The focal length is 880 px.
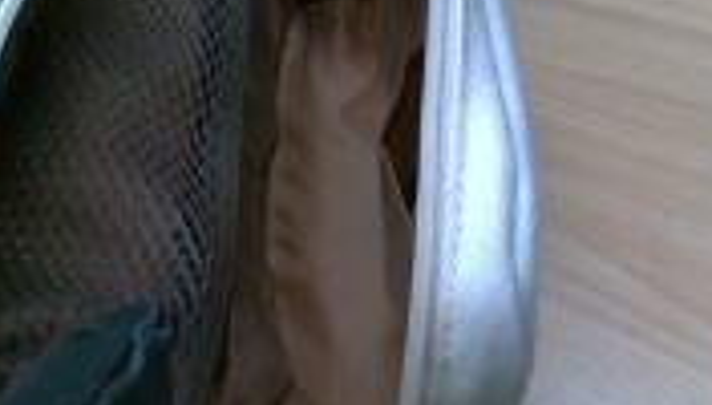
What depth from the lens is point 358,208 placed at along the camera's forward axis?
0.247 metres

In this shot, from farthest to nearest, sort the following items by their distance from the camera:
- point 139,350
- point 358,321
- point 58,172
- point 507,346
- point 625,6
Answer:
point 625,6 → point 358,321 → point 58,172 → point 507,346 → point 139,350

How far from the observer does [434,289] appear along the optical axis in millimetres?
117

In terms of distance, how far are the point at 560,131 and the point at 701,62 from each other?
5.5cm

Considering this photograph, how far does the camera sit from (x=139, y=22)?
8.81 inches

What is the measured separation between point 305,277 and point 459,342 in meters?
0.119

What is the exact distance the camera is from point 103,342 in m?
0.090

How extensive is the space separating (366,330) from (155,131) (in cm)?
7.1

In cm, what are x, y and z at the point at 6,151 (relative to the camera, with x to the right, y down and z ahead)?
(-7.3, -1.0, 18.9)

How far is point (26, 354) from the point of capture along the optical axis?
0.150 metres

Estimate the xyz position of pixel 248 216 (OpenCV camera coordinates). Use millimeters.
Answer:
(-28, 4, 233)

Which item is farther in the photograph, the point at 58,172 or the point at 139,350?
the point at 58,172

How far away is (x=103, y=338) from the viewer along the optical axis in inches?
3.57

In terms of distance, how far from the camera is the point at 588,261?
9.30 inches

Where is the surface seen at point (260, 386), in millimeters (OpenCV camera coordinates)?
(-21, 42, 196)

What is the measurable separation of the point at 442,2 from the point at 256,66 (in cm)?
13.1

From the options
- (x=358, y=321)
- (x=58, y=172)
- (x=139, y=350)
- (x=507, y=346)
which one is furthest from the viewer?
(x=358, y=321)

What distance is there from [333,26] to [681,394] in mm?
161

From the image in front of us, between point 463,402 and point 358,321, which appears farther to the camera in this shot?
point 358,321

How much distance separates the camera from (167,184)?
0.187m

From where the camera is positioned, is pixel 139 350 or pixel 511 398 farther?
pixel 511 398

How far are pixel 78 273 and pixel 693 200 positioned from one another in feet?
0.548

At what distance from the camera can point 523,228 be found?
0.121 metres
